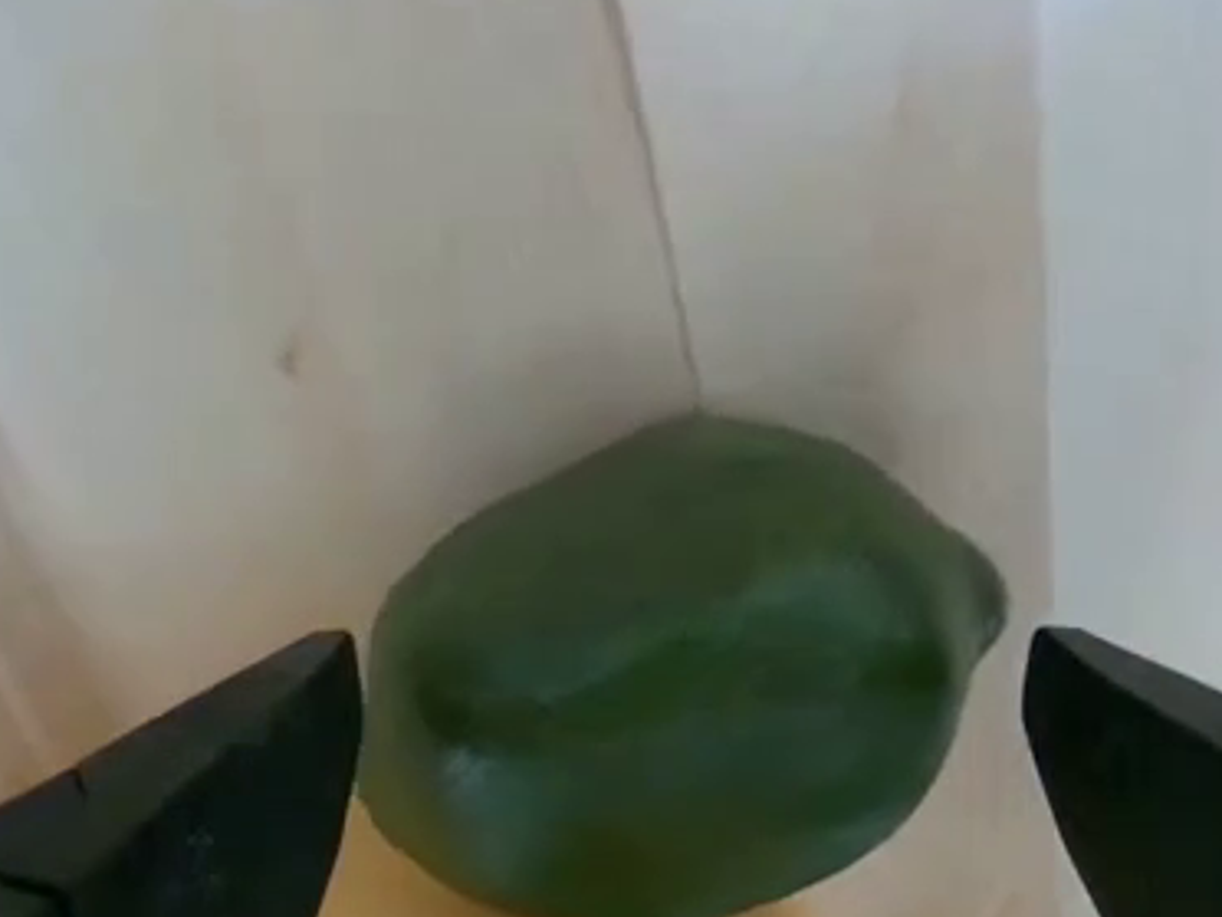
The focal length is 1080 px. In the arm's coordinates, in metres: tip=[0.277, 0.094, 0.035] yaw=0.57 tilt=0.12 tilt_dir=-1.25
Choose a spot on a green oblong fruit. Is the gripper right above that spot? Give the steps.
Green oblong fruit: at (661, 675)
Spot straight below the gripper: (698, 680)
Gap right in the picture ≈ -0.004 m
Gap up in the picture ≈ 0.000 m
Picture right, in the arm's axes = (cos(yaw), sin(yaw)) = (cos(0.57), sin(0.57)) = (0.842, 0.540)
Picture up, in the arm's axes = (-sin(yaw), cos(yaw)) = (-0.540, 0.842)
Move = gap right · picture right + gap up · picture up = -0.004 · (0.842, 0.540) + 0.000 · (-0.540, 0.842) = (-0.003, -0.002) m
Goal = tip + move = (0.277, 0.094) + (-0.003, -0.002) = (0.274, 0.092) m
Length of the move = √((-0.003)² + (-0.002)²) = 0.004 m
Lined up (within 0.02 m)? 0.004 < 0.02, so yes
